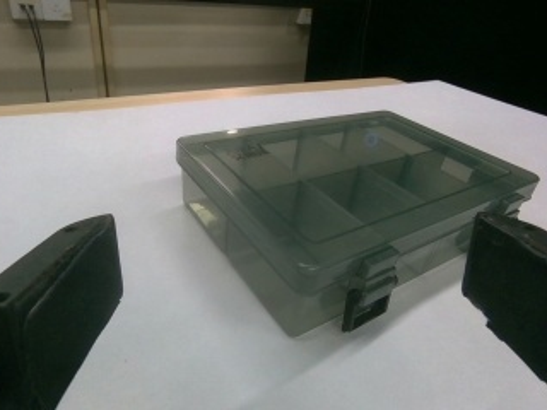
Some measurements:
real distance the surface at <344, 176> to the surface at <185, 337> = 13.3 cm
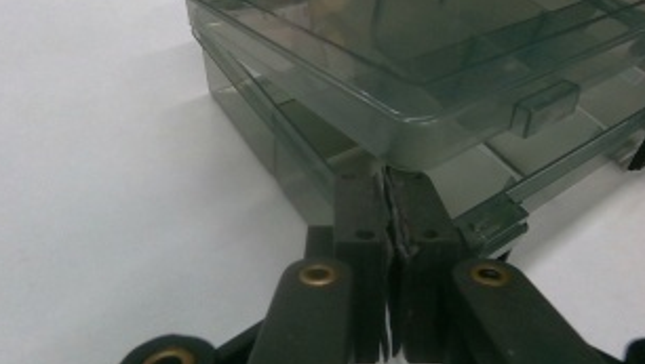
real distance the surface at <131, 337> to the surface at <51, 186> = 6.9 cm
